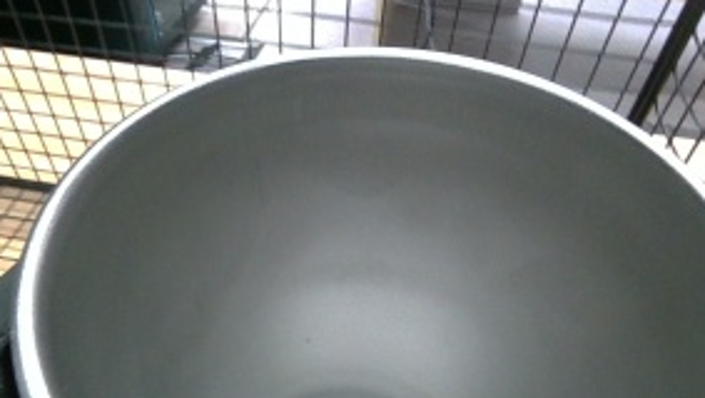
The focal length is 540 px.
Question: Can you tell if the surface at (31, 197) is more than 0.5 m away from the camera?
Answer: No

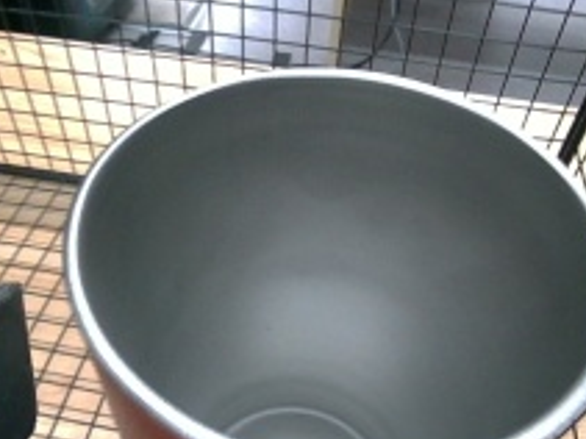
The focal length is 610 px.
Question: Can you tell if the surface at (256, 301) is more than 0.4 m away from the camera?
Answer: No

